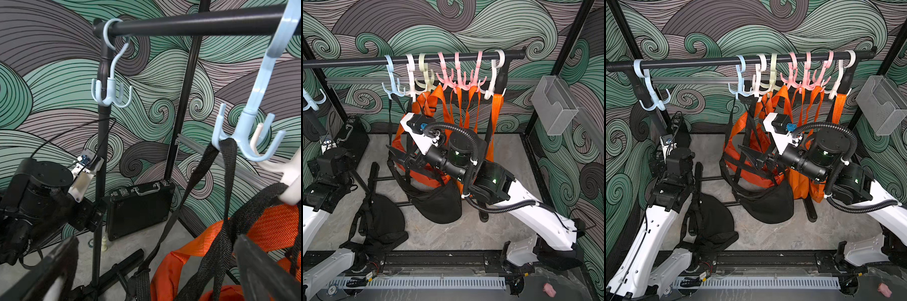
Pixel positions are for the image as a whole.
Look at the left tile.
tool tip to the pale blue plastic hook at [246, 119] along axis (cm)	10
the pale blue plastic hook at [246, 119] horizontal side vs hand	right
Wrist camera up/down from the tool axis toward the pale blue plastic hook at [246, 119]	up
